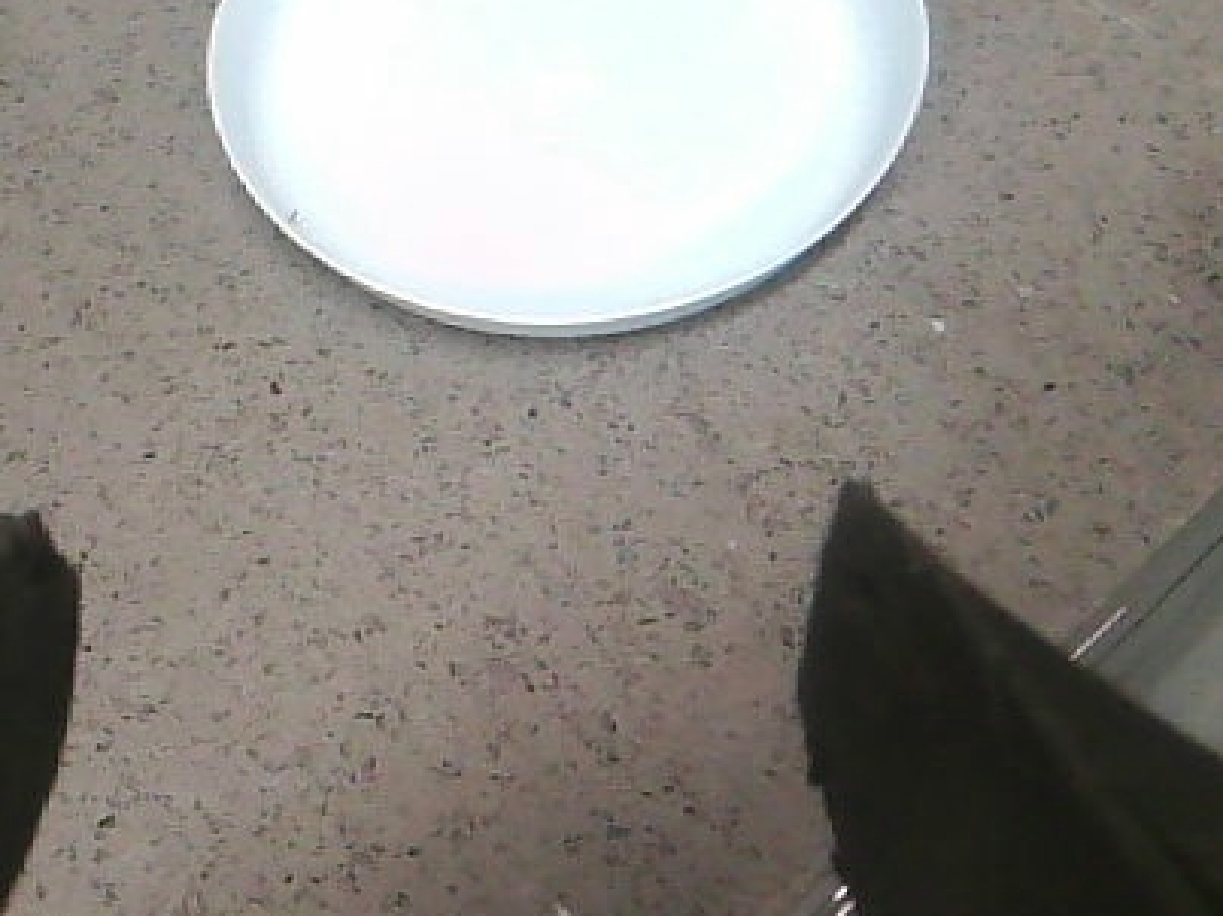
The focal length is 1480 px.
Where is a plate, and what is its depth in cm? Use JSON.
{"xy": [562, 59], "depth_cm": 40.2}
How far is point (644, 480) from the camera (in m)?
0.33
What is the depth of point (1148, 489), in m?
0.32
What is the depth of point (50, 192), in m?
0.40
